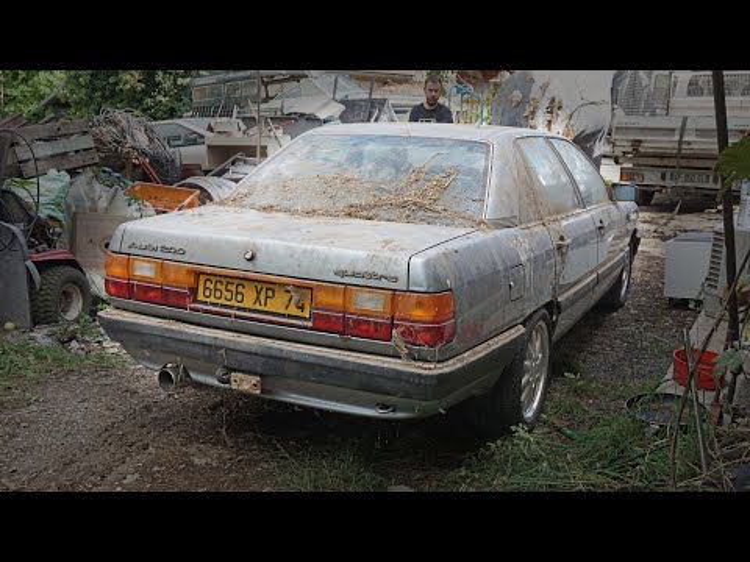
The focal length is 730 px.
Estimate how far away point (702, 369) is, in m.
3.627
